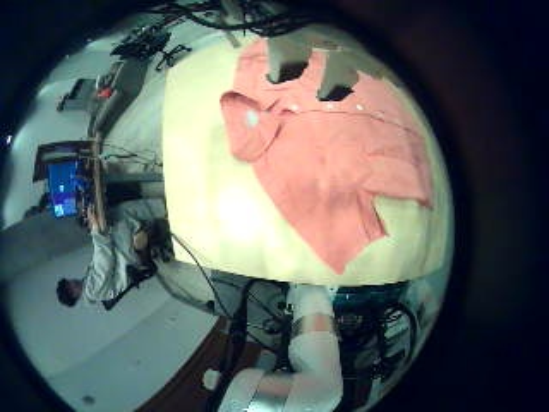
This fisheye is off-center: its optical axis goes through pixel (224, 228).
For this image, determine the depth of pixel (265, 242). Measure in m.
0.274 meters
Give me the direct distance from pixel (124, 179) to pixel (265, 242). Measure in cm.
110.4 centimeters
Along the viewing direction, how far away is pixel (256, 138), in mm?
215 millimeters
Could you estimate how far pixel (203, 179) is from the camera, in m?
0.303 meters
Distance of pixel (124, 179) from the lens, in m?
0.806 meters
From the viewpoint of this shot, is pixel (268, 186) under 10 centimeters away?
No
